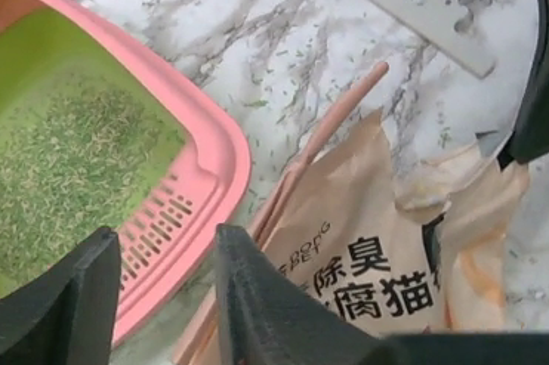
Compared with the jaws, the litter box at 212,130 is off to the right.
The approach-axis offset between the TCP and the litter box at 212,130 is 25.0 cm.
